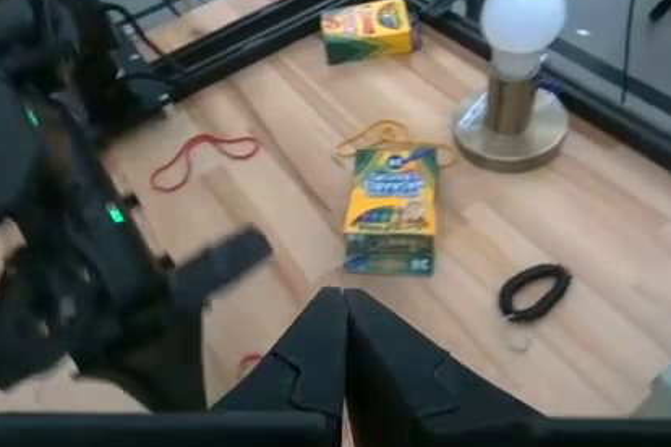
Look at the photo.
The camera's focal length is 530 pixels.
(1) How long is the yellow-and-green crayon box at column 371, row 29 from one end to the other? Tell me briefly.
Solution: The actual length of the yellow-and-green crayon box at column 371, row 29 is close to 10.4cm.
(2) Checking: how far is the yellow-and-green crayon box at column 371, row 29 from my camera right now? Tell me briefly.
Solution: The yellow-and-green crayon box at column 371, row 29 lies at roughly 58.6cm from the camera.
